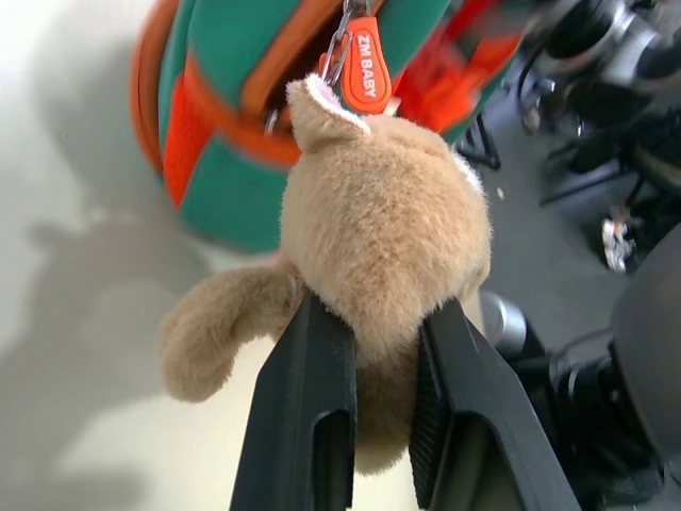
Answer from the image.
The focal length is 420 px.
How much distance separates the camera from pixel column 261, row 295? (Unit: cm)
roughly 9.5 centimeters

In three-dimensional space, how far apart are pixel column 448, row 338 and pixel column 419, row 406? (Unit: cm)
roughly 1.2 centimeters

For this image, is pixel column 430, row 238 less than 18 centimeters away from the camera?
yes

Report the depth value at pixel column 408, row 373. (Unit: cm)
roughly 7.1 centimeters

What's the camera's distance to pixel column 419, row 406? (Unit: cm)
roughly 7.0 centimeters

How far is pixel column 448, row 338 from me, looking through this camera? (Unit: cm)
roughly 6.9 centimeters

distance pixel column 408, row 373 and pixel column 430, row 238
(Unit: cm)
roughly 2.3 centimeters

